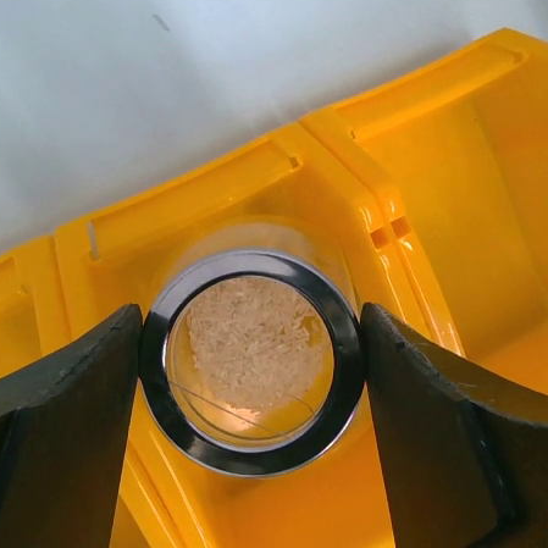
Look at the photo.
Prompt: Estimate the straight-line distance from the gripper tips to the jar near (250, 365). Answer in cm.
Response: 2.6

